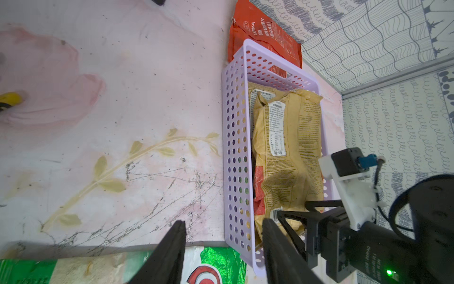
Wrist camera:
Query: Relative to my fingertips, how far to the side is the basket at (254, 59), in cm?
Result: right by 5.9 centimeters
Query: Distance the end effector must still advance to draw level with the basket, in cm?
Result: 28.3 centimeters
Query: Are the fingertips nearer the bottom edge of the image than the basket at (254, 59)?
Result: yes
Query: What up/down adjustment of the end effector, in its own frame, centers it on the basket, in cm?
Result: up by 7.5 centimeters
